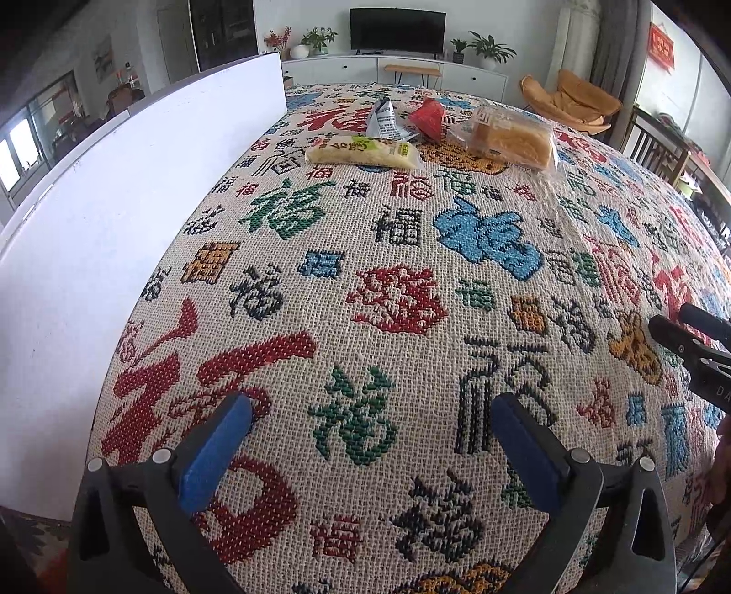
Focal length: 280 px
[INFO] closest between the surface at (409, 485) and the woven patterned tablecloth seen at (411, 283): The surface at (409, 485)
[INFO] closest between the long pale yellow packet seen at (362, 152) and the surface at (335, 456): The surface at (335, 456)
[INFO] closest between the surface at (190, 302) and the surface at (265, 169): The surface at (190, 302)
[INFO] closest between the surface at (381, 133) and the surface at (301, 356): The surface at (301, 356)
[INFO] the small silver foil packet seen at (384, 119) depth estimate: 8.3 in
